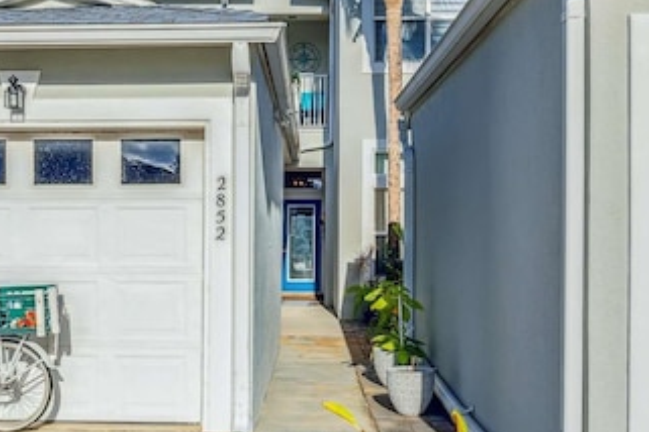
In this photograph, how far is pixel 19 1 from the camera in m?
12.5

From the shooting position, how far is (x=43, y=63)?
20.4ft

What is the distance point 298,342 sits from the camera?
37.7ft

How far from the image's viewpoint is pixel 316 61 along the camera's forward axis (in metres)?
16.0

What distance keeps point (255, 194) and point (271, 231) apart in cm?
278

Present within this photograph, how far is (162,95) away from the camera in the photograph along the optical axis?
6252 millimetres

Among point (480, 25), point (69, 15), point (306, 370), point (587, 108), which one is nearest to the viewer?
point (587, 108)

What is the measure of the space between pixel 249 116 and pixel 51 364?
7.86ft

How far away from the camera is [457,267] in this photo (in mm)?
7434

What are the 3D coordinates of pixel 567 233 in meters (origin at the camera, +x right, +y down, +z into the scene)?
(1.14, 0.08, 4.13)

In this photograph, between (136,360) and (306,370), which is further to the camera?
(306,370)

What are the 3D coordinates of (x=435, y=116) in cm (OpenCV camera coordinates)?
(111, -101, 862)

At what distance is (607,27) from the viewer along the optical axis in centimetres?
402

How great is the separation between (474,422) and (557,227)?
8.38 ft

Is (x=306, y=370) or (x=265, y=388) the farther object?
(x=306, y=370)

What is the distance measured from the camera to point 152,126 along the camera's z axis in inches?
247

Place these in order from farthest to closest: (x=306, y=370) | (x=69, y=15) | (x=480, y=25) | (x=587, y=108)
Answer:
(x=306, y=370), (x=69, y=15), (x=480, y=25), (x=587, y=108)

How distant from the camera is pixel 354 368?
9483mm

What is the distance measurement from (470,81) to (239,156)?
196 centimetres

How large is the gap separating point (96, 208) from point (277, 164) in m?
4.11

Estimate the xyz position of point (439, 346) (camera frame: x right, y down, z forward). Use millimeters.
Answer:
(1115, 1265, 8509)

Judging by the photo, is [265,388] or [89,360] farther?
[265,388]

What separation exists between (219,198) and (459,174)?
2203 mm
